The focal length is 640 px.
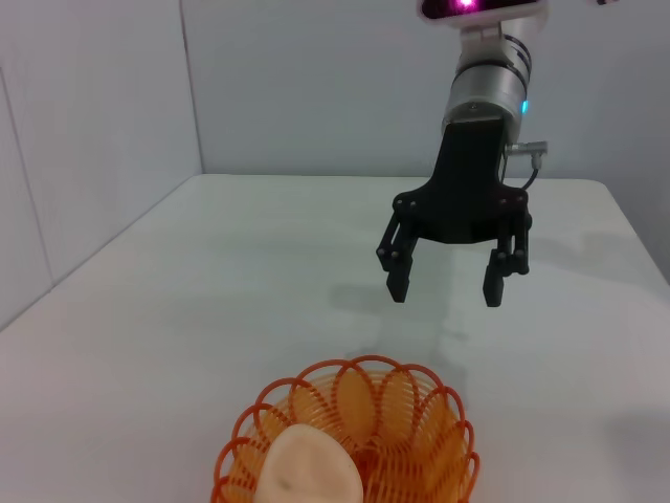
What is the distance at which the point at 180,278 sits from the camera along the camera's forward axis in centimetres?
64.9

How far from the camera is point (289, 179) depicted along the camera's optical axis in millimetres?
932

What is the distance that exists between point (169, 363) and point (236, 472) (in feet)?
0.62

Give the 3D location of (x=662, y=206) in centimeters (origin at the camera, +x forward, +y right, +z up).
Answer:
(87.0, 45.1, 6.4)

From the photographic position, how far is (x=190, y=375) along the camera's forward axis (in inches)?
19.45

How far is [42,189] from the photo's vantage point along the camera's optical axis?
604mm

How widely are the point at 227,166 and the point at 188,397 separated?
538mm

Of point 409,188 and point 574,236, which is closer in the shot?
point 574,236

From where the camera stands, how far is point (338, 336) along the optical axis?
0.54 m

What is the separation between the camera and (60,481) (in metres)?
0.40

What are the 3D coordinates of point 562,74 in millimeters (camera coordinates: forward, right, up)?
(823, 300, 230)

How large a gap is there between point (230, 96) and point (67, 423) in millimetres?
567

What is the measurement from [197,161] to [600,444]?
2.264 feet

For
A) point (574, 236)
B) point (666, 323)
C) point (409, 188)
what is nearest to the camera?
point (666, 323)

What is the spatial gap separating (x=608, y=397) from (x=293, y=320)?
258mm

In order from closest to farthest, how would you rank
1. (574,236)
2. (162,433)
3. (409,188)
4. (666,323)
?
(162,433)
(666,323)
(574,236)
(409,188)

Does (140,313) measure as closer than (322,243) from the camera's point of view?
Yes

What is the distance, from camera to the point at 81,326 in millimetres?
567

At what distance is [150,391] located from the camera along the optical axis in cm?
47.9

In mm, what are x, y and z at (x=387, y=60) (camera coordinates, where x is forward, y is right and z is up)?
(839, 78, 255)

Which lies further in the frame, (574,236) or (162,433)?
(574,236)

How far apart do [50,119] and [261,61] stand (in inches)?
13.37

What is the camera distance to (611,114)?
32.89 inches
